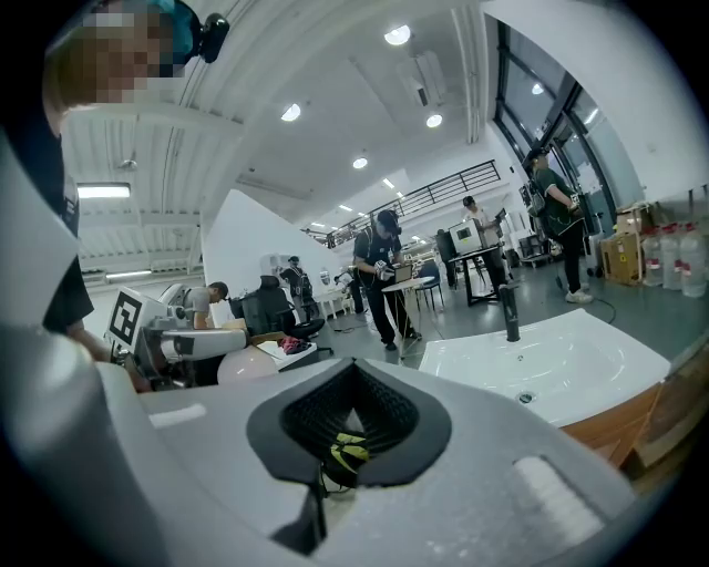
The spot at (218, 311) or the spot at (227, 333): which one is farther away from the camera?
spot at (218, 311)

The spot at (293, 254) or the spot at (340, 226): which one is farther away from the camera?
spot at (340, 226)

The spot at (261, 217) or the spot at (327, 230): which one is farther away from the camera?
spot at (327, 230)

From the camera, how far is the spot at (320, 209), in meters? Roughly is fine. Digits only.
7.8

